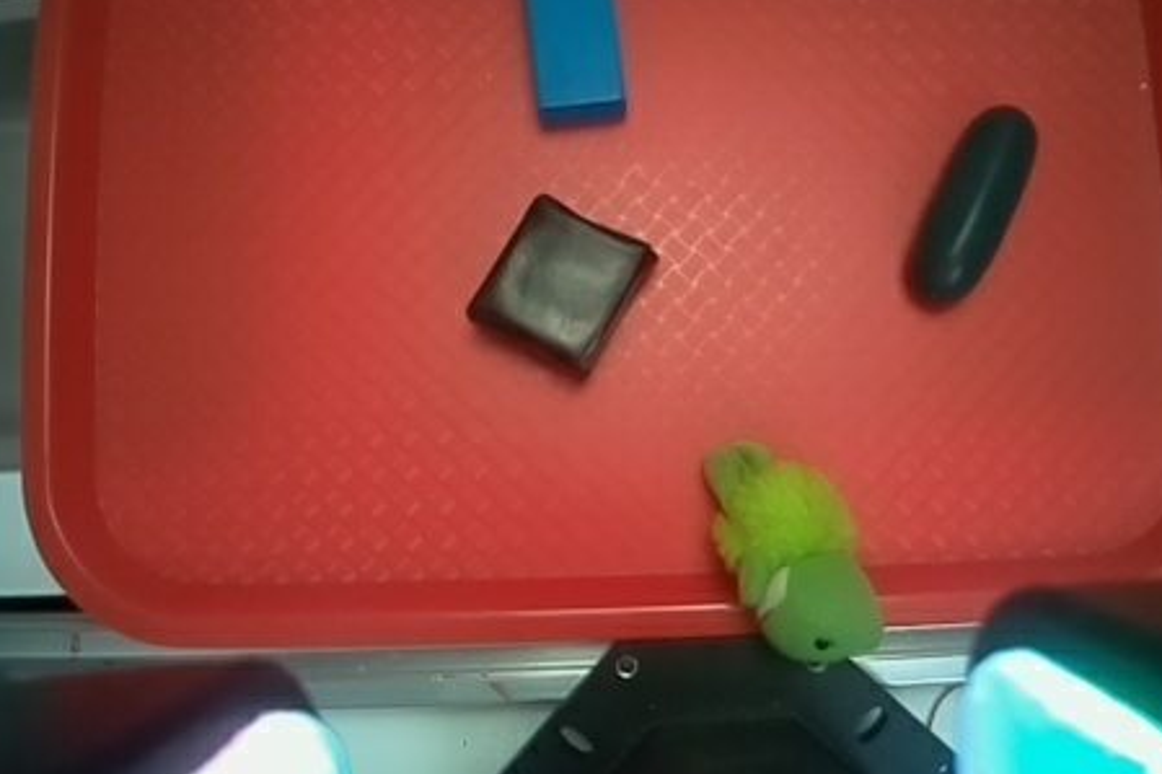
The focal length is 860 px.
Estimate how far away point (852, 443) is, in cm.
29.0
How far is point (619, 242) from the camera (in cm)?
27.7
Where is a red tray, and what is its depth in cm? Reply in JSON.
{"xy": [112, 296], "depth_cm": 29.0}
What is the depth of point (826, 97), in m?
0.30
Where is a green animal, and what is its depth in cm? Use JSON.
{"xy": [798, 557], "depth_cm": 25.2}
